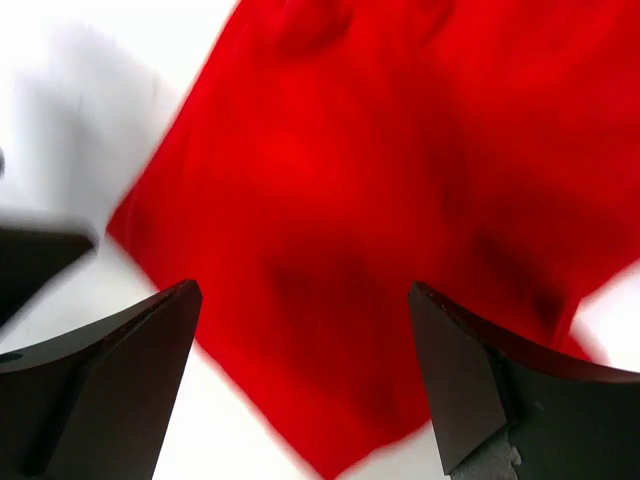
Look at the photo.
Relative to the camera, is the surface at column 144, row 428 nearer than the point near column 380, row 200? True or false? true
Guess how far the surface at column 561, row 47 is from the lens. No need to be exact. 15 centimeters
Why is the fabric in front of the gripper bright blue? The fabric isn't blue; it's red.
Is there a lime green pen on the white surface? No, there is no lime green pen in view.
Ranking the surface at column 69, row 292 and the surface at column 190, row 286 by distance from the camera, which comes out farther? the surface at column 69, row 292
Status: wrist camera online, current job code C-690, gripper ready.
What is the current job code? C-690
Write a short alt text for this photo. A blurry close-up of red fabric on a white surface, with dark gripper fingers at the bottom of the view.
